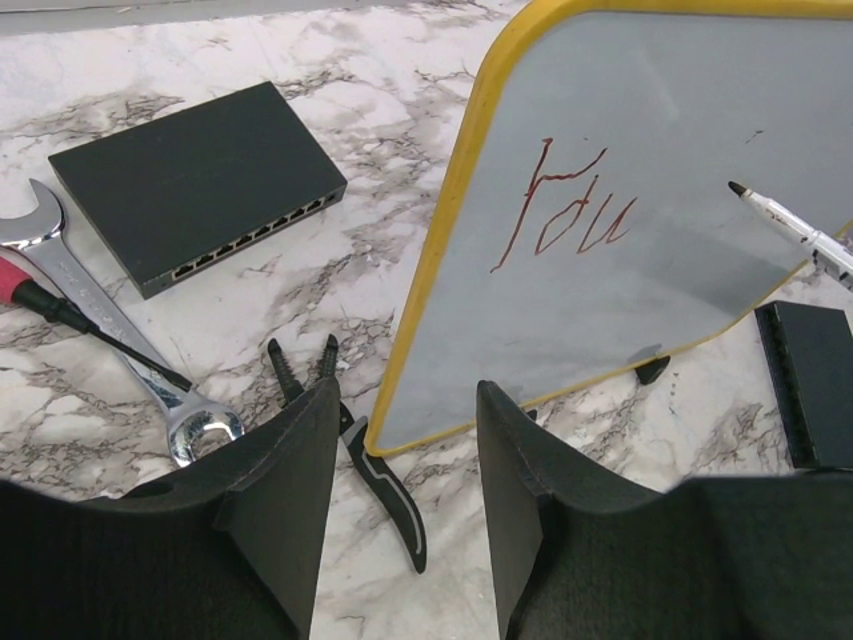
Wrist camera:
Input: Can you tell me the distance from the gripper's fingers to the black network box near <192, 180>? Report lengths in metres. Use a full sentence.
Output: The black network box near <192, 180> lies roughly 0.271m from the fingertips.
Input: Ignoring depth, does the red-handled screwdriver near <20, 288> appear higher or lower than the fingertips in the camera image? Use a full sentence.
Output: The red-handled screwdriver near <20, 288> is higher in the camera image.
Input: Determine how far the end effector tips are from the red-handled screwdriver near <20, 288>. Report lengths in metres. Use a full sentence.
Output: The red-handled screwdriver near <20, 288> lies roughly 0.271m from the fingertips.
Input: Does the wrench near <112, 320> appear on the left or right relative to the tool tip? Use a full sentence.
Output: With respect to the fingers, the wrench near <112, 320> is located on the left.
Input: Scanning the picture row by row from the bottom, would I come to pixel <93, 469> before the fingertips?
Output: Yes.
